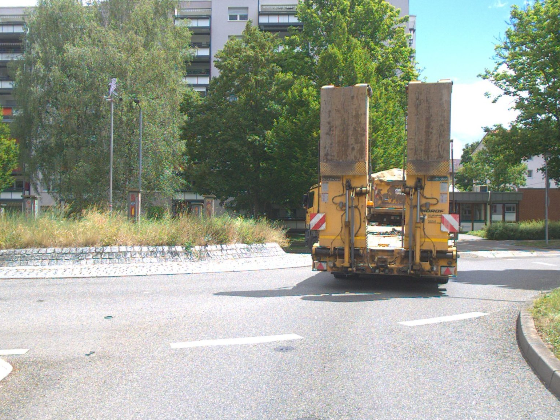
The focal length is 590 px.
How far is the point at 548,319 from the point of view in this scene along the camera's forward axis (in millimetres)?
7102

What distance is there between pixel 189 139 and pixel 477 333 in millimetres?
31811

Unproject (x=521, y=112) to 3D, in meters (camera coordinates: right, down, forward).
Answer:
(13.66, -5.29, 33.78)

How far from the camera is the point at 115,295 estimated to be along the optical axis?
9748 millimetres

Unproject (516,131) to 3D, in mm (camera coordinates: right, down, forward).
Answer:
(13894, -4397, 35074)

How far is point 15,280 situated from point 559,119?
35.4 metres

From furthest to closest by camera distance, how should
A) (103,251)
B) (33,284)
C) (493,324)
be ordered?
(103,251), (33,284), (493,324)

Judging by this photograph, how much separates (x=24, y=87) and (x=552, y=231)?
39400 mm

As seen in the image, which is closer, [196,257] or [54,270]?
[54,270]

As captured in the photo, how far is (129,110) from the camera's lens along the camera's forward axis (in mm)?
40409

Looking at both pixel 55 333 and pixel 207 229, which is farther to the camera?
pixel 207 229

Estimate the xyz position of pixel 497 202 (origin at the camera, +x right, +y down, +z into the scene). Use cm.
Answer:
(1784, -62, 4888)

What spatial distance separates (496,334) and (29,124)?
40874mm

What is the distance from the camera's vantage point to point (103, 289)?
1028 centimetres

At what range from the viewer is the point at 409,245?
10.1 meters

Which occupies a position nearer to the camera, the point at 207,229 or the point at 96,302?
the point at 96,302

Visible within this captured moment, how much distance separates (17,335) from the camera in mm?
6713

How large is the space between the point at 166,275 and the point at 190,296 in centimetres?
280

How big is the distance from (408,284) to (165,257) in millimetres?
6124

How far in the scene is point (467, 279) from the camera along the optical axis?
481 inches

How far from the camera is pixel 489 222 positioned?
4884 cm

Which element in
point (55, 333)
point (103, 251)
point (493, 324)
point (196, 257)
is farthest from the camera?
point (196, 257)

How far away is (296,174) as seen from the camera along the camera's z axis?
31467 millimetres
